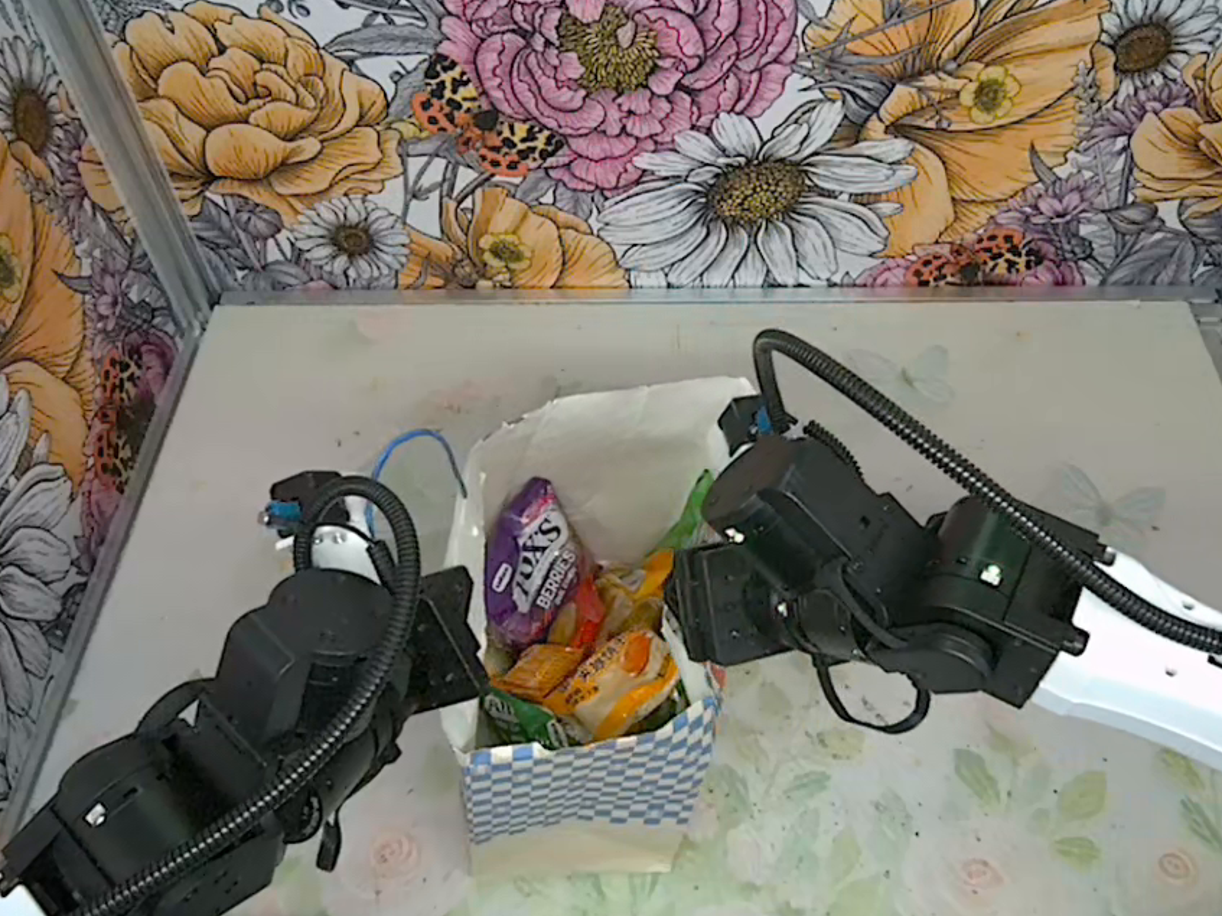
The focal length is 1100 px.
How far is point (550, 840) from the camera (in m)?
0.744
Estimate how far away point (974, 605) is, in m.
0.460
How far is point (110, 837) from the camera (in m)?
0.445
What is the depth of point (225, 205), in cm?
116.4
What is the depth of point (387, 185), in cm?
114.5
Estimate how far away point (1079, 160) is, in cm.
115.2
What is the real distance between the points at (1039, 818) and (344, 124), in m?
0.896
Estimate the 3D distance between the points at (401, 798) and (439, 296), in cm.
58.1
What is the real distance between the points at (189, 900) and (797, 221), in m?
0.916
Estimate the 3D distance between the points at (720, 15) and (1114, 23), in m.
0.369
